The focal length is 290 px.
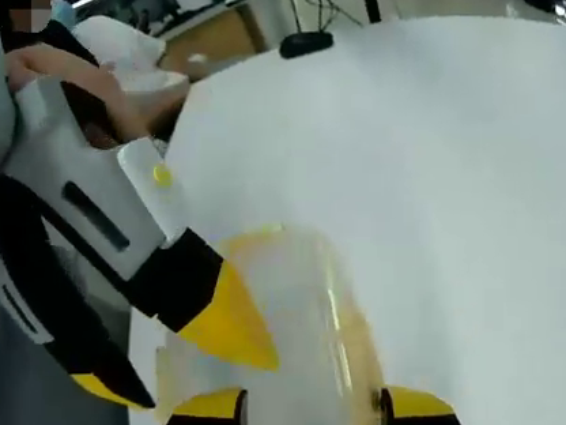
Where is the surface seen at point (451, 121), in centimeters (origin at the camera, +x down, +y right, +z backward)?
(-10.4, 17.5, -26.2)

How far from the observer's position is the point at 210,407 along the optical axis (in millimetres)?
78

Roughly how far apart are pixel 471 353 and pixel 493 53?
0.451 m

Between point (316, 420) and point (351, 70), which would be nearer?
point (316, 420)

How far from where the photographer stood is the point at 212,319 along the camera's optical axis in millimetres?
83

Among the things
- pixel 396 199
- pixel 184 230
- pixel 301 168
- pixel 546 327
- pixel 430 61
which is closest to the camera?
pixel 184 230

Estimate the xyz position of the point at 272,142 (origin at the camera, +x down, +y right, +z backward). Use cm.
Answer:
(-8.3, -1.3, -33.4)

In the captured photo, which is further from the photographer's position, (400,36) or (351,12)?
(351,12)

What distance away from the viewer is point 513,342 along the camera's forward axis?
13.3 cm

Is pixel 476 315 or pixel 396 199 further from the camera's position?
pixel 396 199

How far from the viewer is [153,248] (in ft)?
0.246

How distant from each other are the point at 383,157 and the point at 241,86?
1.022 feet

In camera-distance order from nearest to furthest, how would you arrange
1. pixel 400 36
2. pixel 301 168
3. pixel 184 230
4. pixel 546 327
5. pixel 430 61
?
pixel 184 230, pixel 546 327, pixel 301 168, pixel 430 61, pixel 400 36

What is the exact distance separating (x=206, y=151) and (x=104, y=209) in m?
0.327

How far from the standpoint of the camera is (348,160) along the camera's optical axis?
27.5 centimetres

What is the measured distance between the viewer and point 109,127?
98 mm

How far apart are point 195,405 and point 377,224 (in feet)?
0.621

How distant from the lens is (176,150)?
0.418 meters

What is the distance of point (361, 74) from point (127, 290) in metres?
0.395

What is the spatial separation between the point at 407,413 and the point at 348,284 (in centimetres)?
13.7

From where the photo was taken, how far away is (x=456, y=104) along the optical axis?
0.275 metres

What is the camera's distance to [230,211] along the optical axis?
11.54 inches

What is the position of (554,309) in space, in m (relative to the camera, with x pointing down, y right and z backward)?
(0.062, 0.194, -0.129)
